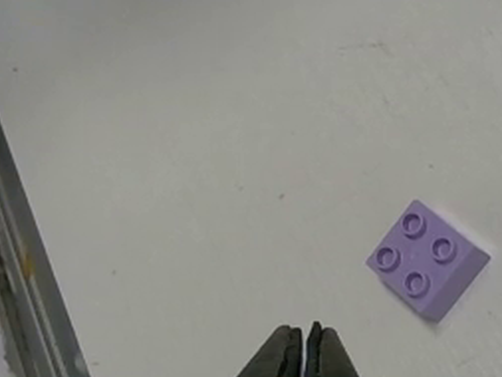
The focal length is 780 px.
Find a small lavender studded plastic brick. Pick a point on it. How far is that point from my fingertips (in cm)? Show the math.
Where the fingertips would meet: pixel (304, 346), depth ~ 14.9 cm
Small lavender studded plastic brick: pixel (427, 262), depth ~ 28.6 cm
Ahead = object depth - fingertip depth = 28.6 - 14.9 = 13.7 cm
Right of the fingertips ~ 3.9 cm
Down from the fingertips ~ -1.5 cm
Total distance = sqrt(ahead**2 + right**2 + down**2) = sqrt(13.7**2 + 3.9**2 + (-1.5)**2) = 14.3 cm
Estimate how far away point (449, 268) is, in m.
0.281
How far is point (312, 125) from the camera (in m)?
0.348
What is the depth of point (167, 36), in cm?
40.8
